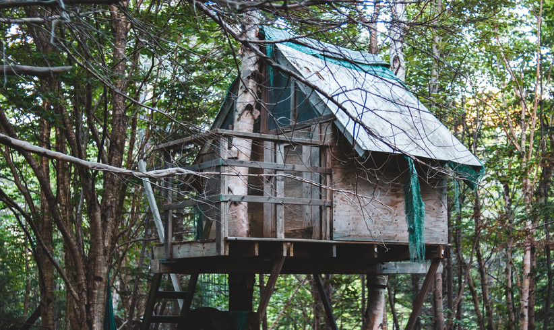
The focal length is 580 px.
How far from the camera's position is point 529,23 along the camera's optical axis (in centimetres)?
1468

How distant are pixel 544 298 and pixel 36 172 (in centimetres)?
1262

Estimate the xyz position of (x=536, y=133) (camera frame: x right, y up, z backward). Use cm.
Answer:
(662, 80, -1481)

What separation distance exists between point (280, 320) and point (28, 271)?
9.27 m

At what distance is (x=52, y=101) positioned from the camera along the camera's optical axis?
875 centimetres

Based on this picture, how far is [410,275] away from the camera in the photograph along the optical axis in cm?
1942

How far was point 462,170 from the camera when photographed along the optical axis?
938cm

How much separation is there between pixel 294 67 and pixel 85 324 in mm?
5267

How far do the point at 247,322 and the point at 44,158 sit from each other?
20.7 ft

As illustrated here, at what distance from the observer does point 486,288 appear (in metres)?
14.6

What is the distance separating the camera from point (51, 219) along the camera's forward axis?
11789 mm

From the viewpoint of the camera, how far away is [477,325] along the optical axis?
47.2ft

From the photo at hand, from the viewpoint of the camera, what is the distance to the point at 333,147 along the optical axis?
336 inches

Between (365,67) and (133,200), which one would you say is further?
(133,200)

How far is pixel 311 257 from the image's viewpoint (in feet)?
27.6

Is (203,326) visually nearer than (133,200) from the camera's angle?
Yes

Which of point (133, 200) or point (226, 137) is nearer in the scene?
point (226, 137)

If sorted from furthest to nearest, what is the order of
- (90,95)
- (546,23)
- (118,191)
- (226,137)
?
(546,23), (118,191), (90,95), (226,137)

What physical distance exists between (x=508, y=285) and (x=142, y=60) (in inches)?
619

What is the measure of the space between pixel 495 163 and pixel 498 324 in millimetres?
5309

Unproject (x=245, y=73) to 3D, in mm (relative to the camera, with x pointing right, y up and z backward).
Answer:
(-499, 1464, -9250)

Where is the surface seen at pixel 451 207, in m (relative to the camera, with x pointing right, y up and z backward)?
(4.41, -1.06, -14.66)

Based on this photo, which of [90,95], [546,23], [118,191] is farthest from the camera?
[546,23]
